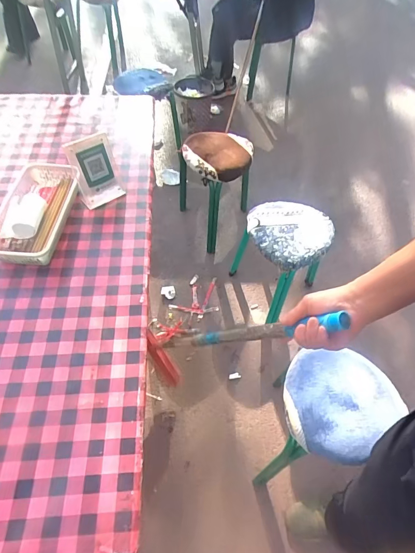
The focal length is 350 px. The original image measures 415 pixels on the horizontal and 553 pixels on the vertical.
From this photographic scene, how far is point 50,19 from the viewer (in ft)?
6.490

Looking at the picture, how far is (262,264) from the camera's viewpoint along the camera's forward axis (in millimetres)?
1568

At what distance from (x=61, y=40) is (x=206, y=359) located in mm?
2121

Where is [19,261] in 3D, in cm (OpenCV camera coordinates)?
(-38.1, -3.1, 70.8)

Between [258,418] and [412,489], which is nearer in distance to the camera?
[412,489]

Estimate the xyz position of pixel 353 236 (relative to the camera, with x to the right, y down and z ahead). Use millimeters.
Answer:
(763, -209, 1821)

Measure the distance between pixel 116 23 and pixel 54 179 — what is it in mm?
2026

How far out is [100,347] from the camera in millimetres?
647

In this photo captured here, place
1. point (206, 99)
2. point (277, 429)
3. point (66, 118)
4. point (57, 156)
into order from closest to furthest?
point (57, 156) → point (66, 118) → point (277, 429) → point (206, 99)

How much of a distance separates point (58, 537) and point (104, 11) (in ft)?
8.408

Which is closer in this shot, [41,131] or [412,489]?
[412,489]

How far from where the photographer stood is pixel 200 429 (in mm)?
1215

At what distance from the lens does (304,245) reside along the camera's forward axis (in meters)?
1.165

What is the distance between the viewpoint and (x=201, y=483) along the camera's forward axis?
1.122 metres

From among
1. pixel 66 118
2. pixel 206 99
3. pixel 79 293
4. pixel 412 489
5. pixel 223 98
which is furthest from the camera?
pixel 223 98

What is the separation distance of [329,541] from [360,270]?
1.178 metres

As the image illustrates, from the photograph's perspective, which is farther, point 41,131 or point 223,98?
point 223,98

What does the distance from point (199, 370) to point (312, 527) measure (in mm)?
600

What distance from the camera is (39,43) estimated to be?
2309mm

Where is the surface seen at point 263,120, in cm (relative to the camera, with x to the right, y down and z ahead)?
(37.4, -104.8, 234.4)

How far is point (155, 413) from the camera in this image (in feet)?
4.050

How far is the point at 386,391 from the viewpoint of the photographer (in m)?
0.887

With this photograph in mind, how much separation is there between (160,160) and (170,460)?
1.612 metres
